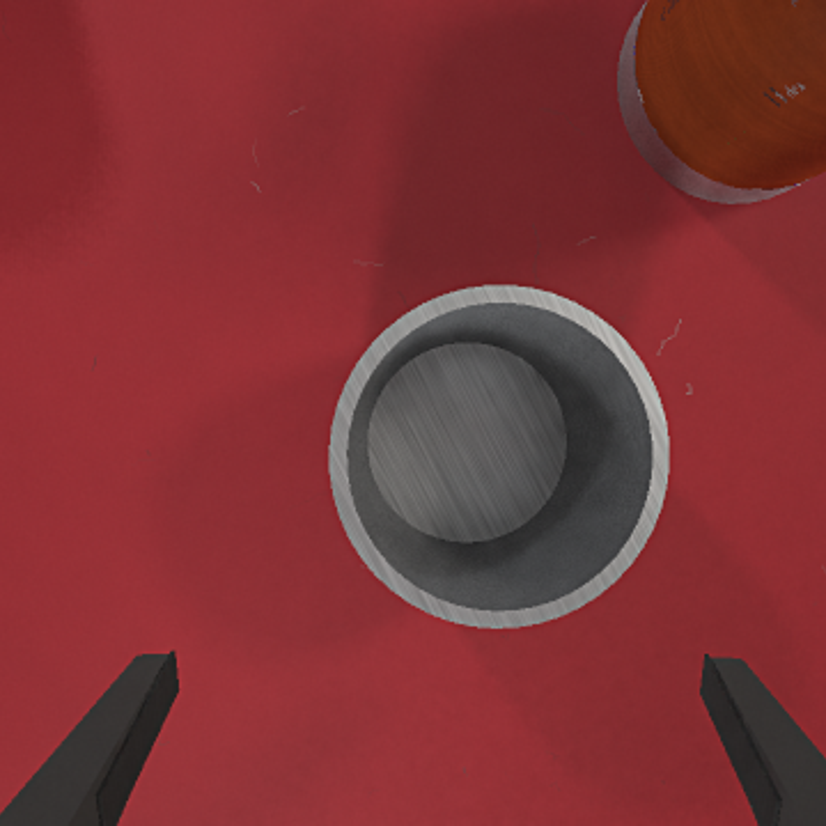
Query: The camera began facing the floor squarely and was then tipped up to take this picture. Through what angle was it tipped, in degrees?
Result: 3
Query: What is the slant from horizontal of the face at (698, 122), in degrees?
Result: 90
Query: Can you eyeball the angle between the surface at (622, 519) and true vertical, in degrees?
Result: 1
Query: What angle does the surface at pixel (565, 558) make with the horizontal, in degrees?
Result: 88
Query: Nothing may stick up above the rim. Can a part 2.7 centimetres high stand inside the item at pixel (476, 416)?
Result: Yes
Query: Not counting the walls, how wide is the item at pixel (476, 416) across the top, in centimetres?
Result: 6.0
